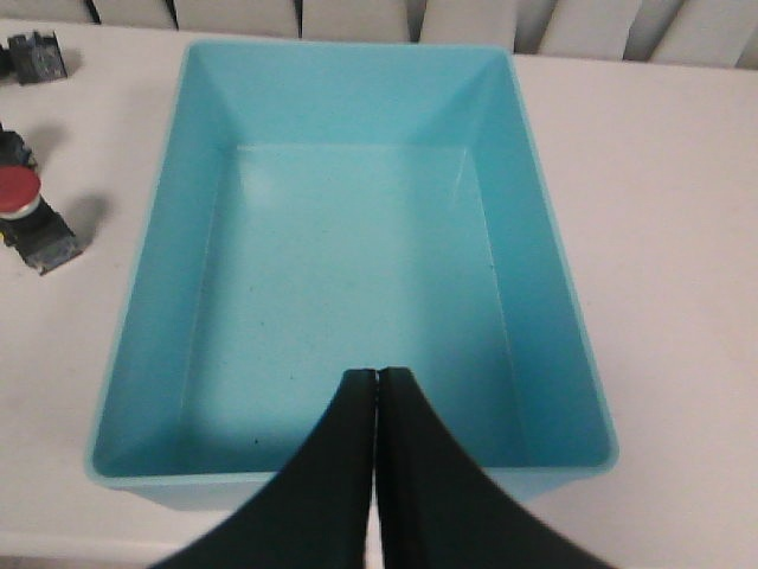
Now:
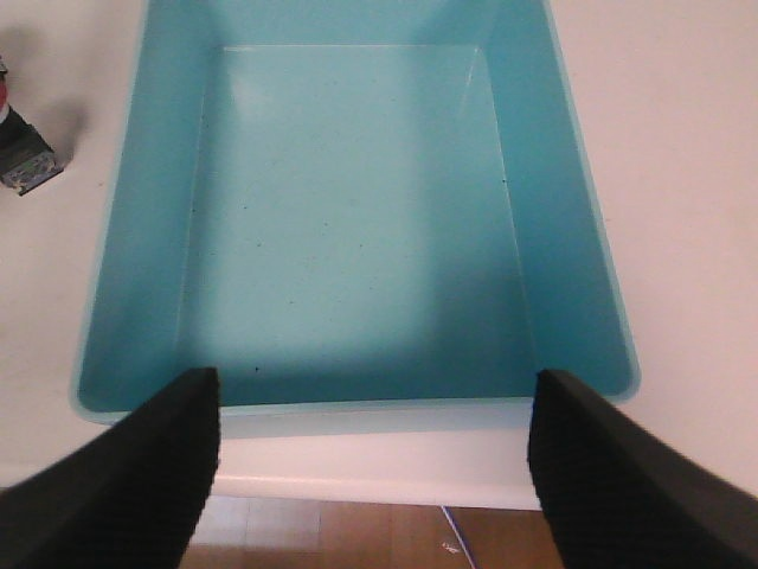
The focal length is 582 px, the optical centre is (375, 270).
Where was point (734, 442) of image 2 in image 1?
[719, 521]
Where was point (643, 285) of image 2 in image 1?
[625, 366]
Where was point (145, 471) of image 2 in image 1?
on the gripper
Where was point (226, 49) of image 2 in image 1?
[239, 147]
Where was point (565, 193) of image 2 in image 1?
[545, 279]
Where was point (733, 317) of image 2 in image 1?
[711, 398]
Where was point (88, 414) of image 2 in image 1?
[98, 479]
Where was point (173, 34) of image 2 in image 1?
[194, 135]
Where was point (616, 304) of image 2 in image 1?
[593, 379]
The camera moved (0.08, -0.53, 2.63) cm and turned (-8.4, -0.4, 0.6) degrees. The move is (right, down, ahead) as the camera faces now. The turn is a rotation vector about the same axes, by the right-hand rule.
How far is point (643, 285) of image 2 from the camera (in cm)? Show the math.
Same point in image 1: (625, 366)
Lens distortion: small
Without the rotation = (625, 366) rotated by (8.4, 0.4, -0.6) degrees = (627, 277)
Disparity in x = 627 - 643 = -16 px
Pixels from centre = 627 - 375 = 252 px
Depth = (focal length * move right - pixels from centre * move ahead) / disparity = (582 * 0.08 - 252 * 2.63) / (-16) = (46.56 - 662.76) / (-16) = -616.2 / (-16) = 38.5 cm
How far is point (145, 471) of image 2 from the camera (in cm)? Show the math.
Same point in image 1: it moves with the camera, so can't triangulate
Depth by eye ~ 8.2 cm
